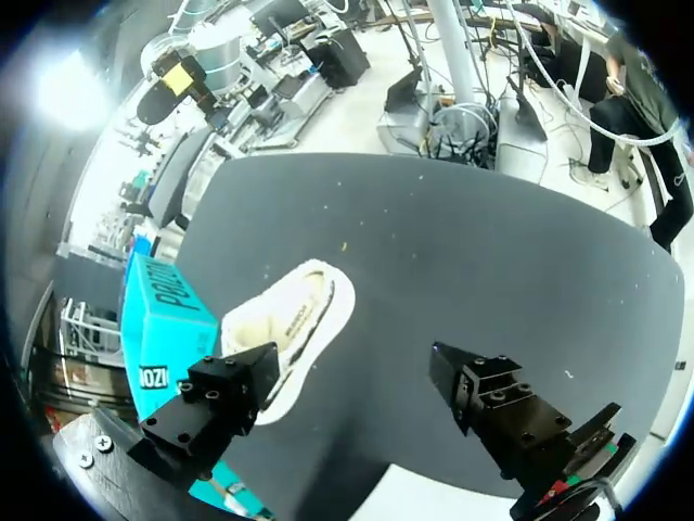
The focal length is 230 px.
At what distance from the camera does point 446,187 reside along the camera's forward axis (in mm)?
260

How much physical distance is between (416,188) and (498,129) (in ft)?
2.703

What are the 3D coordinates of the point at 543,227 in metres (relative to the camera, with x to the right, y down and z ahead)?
(0.217, -0.045, 0.192)

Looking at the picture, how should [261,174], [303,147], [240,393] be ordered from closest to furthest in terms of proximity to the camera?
[240,393]
[261,174]
[303,147]

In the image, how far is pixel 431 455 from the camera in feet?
0.590

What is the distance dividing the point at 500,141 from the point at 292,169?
2.611ft

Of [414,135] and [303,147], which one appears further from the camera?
[303,147]

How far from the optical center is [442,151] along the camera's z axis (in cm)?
91.5

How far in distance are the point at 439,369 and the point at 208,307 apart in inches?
18.80

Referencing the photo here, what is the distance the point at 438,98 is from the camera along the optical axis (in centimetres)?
92.1

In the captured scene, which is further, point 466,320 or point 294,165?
point 294,165

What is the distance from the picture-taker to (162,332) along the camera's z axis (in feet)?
0.904

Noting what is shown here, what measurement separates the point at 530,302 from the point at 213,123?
0.431 meters

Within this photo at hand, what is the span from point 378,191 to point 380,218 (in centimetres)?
4.3

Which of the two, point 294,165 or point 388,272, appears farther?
point 294,165

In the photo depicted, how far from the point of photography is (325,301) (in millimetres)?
236

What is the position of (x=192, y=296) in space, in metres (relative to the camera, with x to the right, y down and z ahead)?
(-0.370, 0.069, 0.431)

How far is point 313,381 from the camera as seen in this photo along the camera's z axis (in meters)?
0.268

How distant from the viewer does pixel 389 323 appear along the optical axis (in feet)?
0.813

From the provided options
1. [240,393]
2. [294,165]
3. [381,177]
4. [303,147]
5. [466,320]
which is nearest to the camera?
[240,393]

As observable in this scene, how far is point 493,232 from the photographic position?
220 mm

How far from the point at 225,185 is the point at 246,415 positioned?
0.635 metres

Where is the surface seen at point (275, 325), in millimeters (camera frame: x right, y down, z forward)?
(-97, 73, 271)
